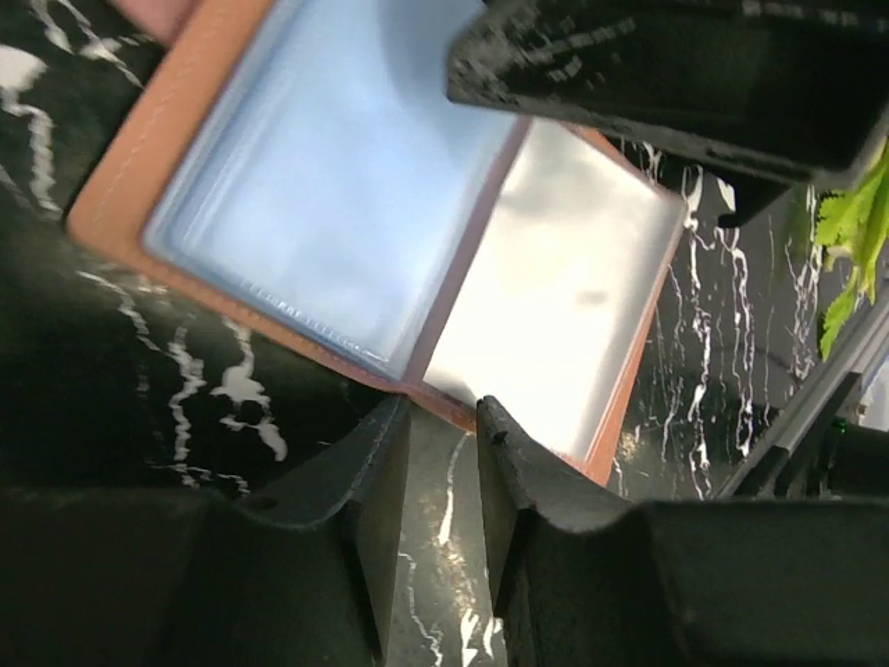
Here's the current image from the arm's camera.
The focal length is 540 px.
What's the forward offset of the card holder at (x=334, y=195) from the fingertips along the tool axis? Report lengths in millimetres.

26 mm

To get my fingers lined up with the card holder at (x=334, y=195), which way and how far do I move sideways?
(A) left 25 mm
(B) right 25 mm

(A)

